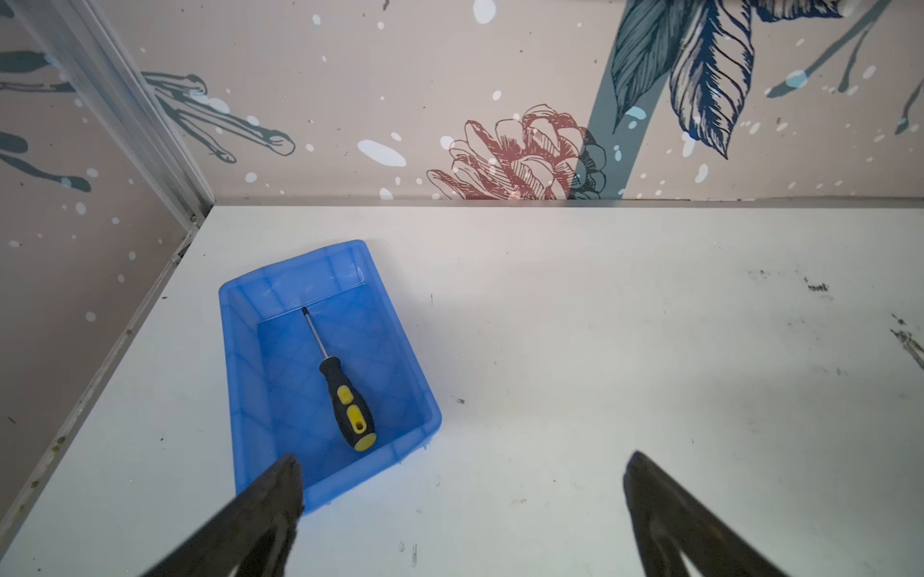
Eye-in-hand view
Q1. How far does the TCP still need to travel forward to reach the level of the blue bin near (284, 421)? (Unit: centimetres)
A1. Approx. 13.9 cm

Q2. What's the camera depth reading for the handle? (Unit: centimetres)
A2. Approx. 26.1 cm

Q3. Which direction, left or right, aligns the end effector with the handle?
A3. Left

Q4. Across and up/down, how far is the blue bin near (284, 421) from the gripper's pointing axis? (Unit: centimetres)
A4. Left: 14.8 cm, down: 13.8 cm

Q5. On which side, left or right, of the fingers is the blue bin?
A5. Left

